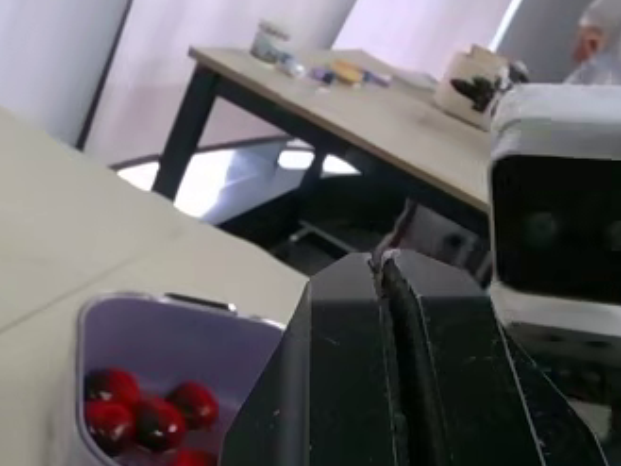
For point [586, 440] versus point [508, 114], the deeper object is point [508, 114].
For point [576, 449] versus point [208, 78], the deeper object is point [208, 78].
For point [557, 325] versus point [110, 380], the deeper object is point [110, 380].
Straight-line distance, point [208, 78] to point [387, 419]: 136.6 cm.
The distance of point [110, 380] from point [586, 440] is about 37.2 cm.
